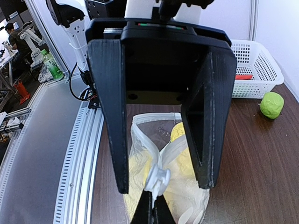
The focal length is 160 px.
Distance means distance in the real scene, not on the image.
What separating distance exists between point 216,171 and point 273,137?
41.9cm

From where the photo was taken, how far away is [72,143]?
0.496m

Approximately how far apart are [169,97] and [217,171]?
0.239 feet

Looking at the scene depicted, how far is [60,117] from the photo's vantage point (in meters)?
0.604

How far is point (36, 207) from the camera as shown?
1.143ft

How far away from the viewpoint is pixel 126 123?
0.236 ft

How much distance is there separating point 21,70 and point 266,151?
4.481m

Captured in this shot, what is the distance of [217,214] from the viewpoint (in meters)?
0.275

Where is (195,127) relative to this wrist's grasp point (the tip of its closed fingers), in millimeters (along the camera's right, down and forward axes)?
(30, -43, 19)

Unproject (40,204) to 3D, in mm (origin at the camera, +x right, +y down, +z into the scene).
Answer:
(-354, 297, 356)

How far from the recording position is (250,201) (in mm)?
272

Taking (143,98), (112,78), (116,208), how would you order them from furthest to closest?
(116,208) > (143,98) > (112,78)

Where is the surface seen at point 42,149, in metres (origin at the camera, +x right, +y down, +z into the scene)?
(-0.424, 0.152, 0.503)

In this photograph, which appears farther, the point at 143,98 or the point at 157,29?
the point at 143,98

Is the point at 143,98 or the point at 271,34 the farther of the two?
the point at 271,34

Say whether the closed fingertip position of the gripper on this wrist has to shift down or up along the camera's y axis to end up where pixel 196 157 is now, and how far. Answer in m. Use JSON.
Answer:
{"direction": "up", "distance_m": 0.025}

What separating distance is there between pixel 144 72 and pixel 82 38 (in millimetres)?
396

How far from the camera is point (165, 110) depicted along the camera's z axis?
19.75 inches

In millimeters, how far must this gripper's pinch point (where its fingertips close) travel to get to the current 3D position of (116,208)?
316

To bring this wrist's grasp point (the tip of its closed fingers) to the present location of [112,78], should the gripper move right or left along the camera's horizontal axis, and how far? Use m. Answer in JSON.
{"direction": "left", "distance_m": 0.020}

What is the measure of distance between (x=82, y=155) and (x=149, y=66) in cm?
44.3

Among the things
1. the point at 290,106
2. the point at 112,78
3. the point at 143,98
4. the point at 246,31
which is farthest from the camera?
the point at 246,31

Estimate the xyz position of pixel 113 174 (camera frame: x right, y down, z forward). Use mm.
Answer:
(-102, 171, 395)

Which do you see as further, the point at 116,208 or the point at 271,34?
the point at 271,34

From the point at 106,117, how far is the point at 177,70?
0.067 m

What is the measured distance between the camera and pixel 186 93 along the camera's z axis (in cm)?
12.5

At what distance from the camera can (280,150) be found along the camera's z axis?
1.056ft
